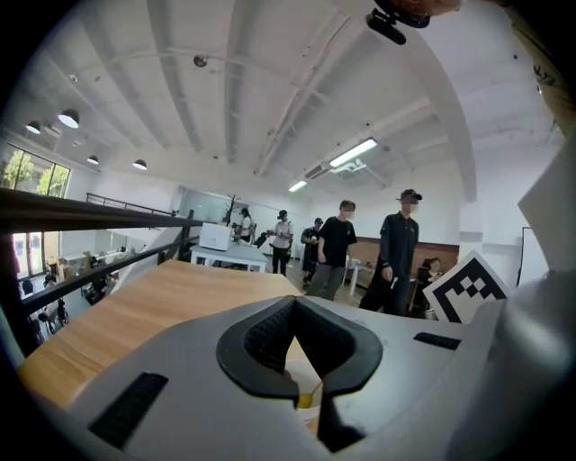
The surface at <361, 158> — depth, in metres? 2.835 metres from the camera.
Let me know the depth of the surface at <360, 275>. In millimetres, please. The camera is 3398 millimetres from the surface at <360, 275>.
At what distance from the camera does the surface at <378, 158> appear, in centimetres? The depth is 262.1 centimetres.
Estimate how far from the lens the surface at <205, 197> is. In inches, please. Close to 206.6 inches.
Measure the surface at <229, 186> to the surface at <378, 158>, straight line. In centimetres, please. Best guess: 527.5 centimetres.
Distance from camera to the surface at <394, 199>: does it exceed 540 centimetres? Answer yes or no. No
